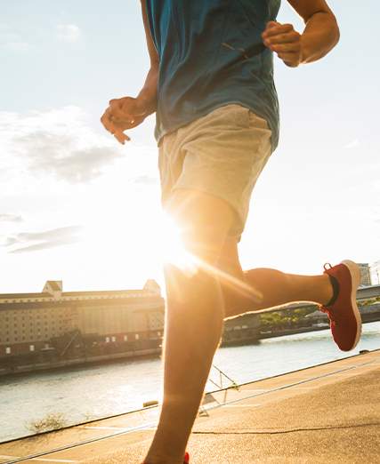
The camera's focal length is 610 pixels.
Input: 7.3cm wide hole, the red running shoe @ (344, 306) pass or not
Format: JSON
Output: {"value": false}
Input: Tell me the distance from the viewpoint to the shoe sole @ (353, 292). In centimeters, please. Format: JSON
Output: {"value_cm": 187}
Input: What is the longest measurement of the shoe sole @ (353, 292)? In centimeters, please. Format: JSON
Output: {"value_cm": 26}
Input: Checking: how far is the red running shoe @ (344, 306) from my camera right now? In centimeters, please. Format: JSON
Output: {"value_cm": 183}
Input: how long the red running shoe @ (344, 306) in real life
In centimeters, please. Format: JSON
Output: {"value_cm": 27}
